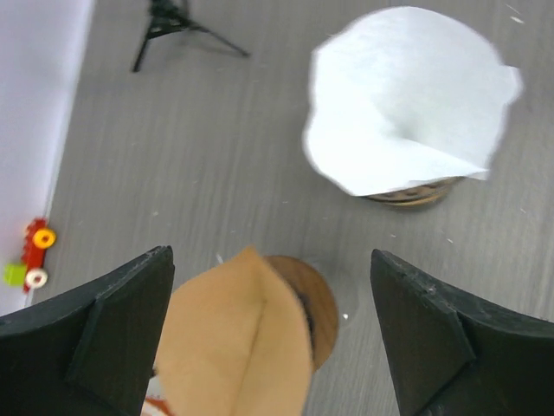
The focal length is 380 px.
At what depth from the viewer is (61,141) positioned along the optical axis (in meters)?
0.608

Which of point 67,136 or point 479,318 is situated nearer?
point 479,318

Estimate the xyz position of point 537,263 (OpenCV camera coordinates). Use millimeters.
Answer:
(249, 54, 355)

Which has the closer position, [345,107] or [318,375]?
[345,107]

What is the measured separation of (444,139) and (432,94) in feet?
0.079

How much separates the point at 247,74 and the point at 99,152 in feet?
0.870

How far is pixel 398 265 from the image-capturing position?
0.120m

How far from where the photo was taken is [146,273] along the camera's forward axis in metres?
0.119

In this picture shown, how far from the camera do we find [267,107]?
0.475 meters

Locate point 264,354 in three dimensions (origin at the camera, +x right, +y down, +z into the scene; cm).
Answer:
(-0.9, 10.3, 26.3)

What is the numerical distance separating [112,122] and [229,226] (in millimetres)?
262

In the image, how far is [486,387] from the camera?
6.8 cm

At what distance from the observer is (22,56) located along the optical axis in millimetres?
549

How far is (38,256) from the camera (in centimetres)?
58.6

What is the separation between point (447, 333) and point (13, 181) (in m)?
0.662

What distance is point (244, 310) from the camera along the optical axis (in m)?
0.274
